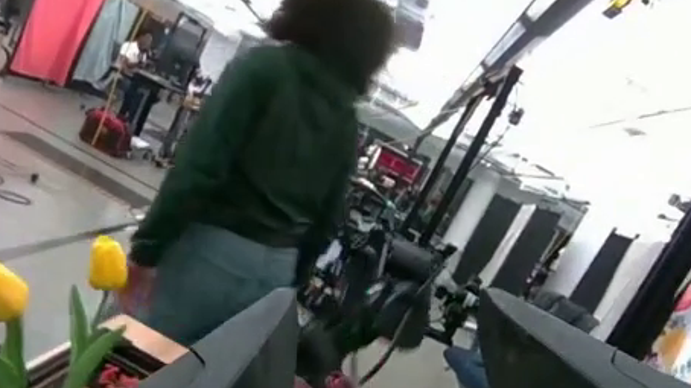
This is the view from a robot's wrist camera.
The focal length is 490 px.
how much farther the surface at [428, 146] is than the surface at [299, 73]:
14 feet
the surface at [34, 292] depth:
8 feet
distance between the surface at [428, 146] and the surface at [34, 292]:
13 feet
Distance (the surface at [414, 72], the surface at [299, 73]):
15 feet
the surface at [414, 72] observed depth:
17 feet
lens-to-surface at [102, 187] distance:
14 feet
